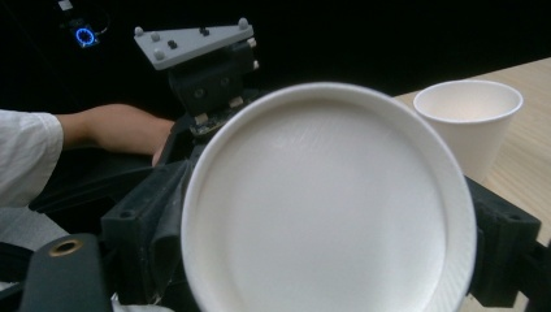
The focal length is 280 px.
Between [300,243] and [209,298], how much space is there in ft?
0.085

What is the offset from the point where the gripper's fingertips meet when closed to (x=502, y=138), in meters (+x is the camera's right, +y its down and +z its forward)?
(0.202, -0.023, 0.147)

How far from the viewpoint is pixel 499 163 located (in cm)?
31.6

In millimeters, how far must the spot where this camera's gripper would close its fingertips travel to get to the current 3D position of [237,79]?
110

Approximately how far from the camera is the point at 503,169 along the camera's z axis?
0.307m

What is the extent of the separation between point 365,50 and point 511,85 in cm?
59.0

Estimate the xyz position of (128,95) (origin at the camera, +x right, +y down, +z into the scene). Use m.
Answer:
(-0.540, -0.221, 1.033)

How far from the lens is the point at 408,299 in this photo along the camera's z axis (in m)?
0.069

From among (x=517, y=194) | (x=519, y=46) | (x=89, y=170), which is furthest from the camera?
(x=519, y=46)

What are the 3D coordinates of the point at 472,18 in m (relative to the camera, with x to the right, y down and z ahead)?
(0.648, -0.450, 0.920)

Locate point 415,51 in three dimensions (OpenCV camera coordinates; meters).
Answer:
(0.484, -0.361, 0.970)

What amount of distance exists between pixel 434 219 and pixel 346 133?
3.2 cm

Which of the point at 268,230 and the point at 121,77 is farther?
the point at 121,77

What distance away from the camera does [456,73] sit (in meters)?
1.029

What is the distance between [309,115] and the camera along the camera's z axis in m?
0.075

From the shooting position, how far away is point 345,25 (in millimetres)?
907

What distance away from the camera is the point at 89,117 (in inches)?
15.40

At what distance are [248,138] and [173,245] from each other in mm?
32

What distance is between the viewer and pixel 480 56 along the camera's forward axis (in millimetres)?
995

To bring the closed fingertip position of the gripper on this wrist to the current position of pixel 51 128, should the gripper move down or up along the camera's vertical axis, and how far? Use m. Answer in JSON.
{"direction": "up", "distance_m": 0.042}

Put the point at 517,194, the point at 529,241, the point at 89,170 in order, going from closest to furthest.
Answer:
the point at 529,241 → the point at 517,194 → the point at 89,170

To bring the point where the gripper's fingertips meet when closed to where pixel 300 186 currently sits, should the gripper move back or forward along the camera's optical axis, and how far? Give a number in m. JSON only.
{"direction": "back", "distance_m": 0.036}

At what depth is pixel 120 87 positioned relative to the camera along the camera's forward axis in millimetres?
1014

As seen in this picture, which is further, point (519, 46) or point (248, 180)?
point (519, 46)

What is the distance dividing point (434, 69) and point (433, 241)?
1.135m

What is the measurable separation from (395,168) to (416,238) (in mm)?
19
